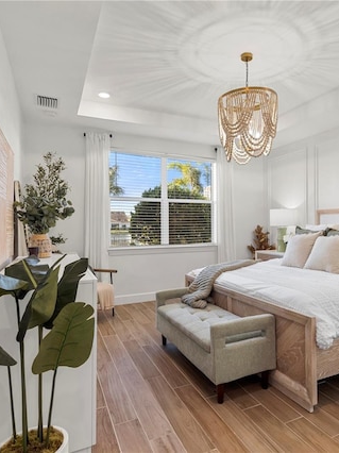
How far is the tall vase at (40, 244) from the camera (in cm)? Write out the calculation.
Opposite edges: (40, 233), (40, 258)
Real size ≈ 20.0 cm
Size in the image = 258 - 233 = 25 px
Focal length ≈ 320 px
Depth = focal length * real size / size in the image = 320 * 20.0 / 25 = 256.0 cm
